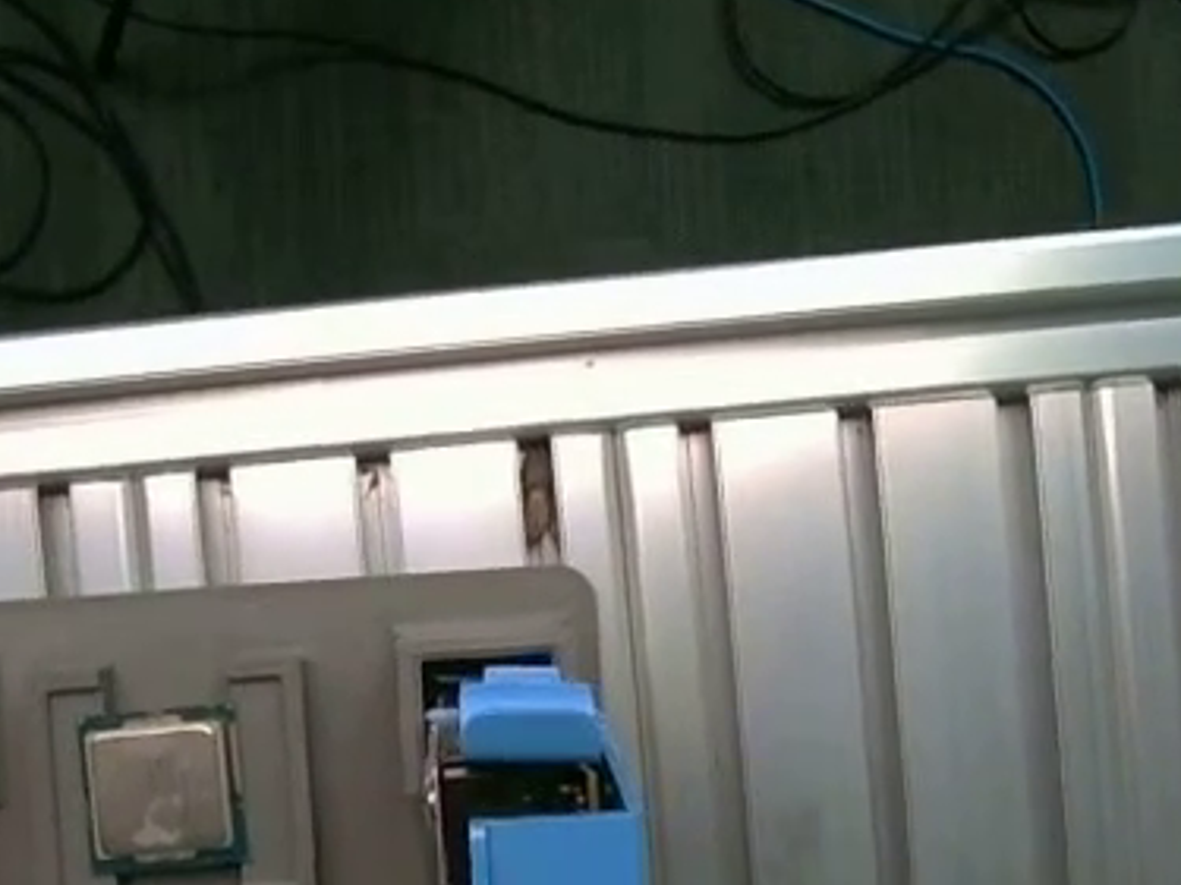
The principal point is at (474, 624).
(1) Could you estimate the x, y, z coordinates of the processor chip relative to the camera? I'd like them in inches, and the axes are x right, y down, z forward.
Solution: (-2.9, 1.5, 11.4)
